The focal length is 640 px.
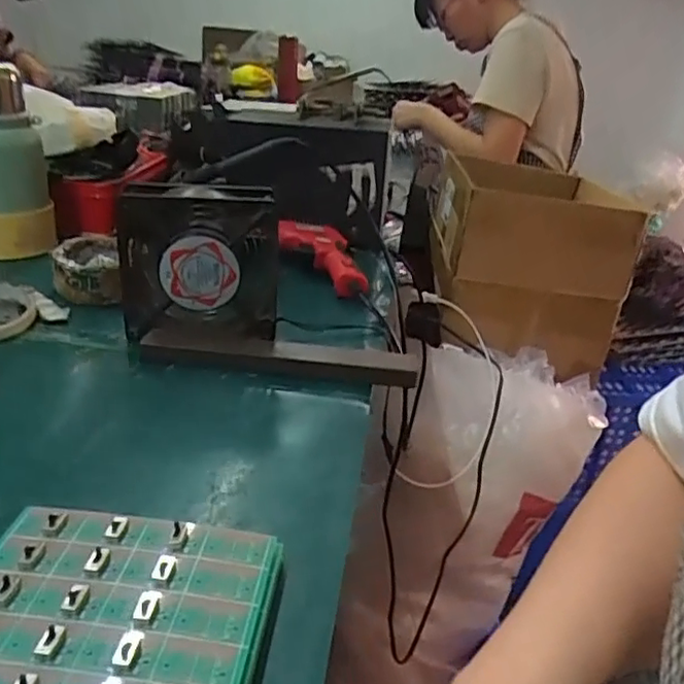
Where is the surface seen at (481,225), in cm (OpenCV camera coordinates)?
(20.5, -17.1, 93.9)

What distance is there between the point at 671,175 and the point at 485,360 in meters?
2.049

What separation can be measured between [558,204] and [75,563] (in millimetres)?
830

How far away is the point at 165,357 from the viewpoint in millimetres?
480

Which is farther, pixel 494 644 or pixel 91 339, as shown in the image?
pixel 91 339

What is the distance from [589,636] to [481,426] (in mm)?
497

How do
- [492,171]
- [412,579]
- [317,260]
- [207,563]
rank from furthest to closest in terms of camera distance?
1. [492,171]
2. [412,579]
3. [317,260]
4. [207,563]

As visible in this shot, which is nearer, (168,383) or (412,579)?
(168,383)

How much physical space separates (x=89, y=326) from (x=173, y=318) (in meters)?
0.073

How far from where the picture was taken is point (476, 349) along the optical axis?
887 millimetres

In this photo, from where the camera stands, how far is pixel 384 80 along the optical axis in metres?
2.074

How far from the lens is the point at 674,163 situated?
2.459 metres

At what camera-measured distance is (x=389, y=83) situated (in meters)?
2.122

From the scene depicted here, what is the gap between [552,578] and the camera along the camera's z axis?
0.344 metres

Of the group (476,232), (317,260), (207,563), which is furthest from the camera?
(476,232)

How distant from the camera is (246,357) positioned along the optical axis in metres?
0.482

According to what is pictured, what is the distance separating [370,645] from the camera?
2.682 ft

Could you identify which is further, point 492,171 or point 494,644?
point 492,171

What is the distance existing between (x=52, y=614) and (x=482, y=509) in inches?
24.66

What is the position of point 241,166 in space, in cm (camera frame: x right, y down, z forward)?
(-10.7, -18.8, 68.4)

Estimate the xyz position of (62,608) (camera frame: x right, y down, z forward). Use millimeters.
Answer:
(-114, 109, 262)

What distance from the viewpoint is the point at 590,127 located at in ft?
7.170
